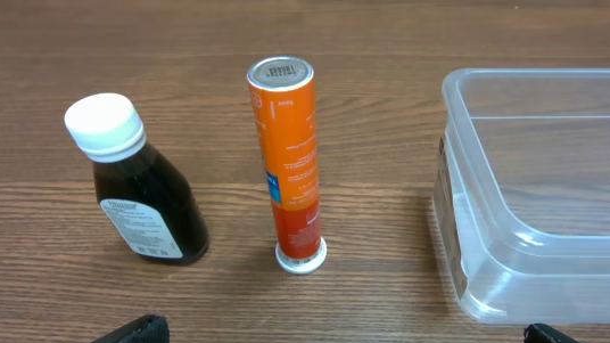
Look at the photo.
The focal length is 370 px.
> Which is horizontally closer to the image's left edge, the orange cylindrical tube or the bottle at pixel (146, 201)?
the bottle
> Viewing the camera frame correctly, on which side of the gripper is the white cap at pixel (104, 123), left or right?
left
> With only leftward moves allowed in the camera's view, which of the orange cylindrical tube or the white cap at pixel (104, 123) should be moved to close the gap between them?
the orange cylindrical tube
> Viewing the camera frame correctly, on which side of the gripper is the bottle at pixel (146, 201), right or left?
left
